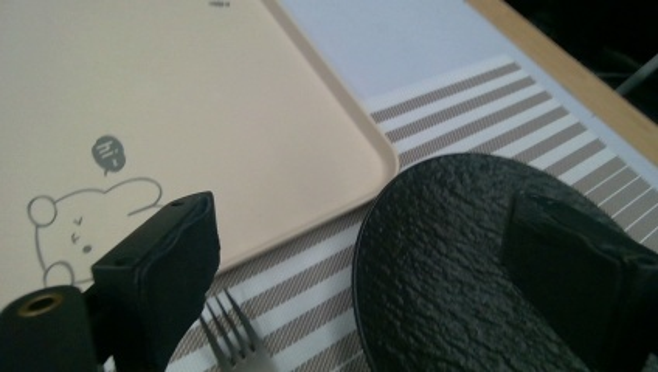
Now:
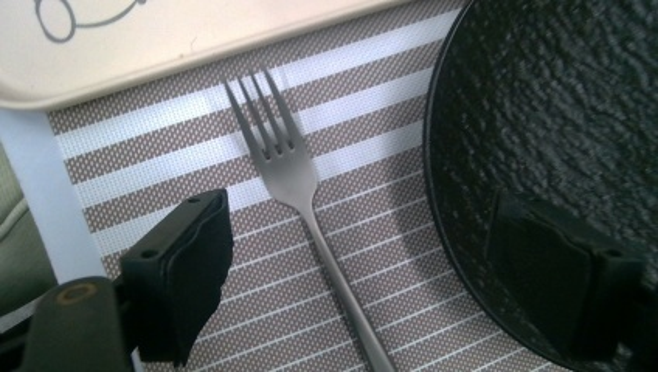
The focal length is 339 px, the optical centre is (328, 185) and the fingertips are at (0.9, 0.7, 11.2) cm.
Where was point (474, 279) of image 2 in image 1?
out of view
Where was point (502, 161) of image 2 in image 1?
[425, 326]
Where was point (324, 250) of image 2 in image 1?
out of view
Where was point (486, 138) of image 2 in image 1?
[407, 311]
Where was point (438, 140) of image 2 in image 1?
[368, 320]
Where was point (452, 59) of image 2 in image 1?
[363, 258]
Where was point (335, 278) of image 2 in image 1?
out of view
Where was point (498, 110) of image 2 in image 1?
[410, 287]
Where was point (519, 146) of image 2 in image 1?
[434, 310]
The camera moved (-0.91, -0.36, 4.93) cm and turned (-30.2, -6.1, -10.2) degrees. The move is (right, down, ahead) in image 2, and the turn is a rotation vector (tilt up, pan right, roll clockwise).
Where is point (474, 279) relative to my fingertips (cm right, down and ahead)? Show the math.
Match in image 1: out of view, so can't triangulate
Depth ≈ 14.6 cm
Right of the camera = (x - centre x) * depth / focal length = (474 - 328) * 14.6 / 339 = 6.3 cm
Down from the camera = (y - centre y) * depth / focal length = (279 - 185) * 14.6 / 339 = 4.0 cm
From the fingertips = (right, down, depth) - fingertips = (6.3, 4.0, 14.6) - (0.9, 0.7, 11.2) = (5.4, 3.3, 3.4) cm
Between the fingers? no
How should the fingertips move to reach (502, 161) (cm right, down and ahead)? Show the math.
Match in image 1: (425, 326)
Lens distortion: small
With the camera's turn undone = (425, 326) rotated by (30.2, 6.1, 10.2) degrees = (446, 159)
Parallax in x = 446 - 502 = -56 px
Pixels from centre = 446 - 328 = 118 px
Depth = (focal length * move right - pixels from centre * move ahead) / parallax = (339 * (-0.91) - 118 * 4.93) / (-56) = (-308.49 - 581.74) / (-56) = -890.23 / (-56) = 15.9 cm
Right of the camera = (x - centre x) * depth / focal length = (502 - 328) * 15.9 / 339 = 8.2 cm
Down from the camera = (y - centre y) * depth / focal length = (161 - 185) * 15.9 / 339 = -1.1 cm
From the fingertips = (right, down, depth) - fingertips = (8.2, -1.1, 15.9) - (0.9, 0.7, 11.2) = (7.3, -1.8, 4.7) cm
Between the fingers? no
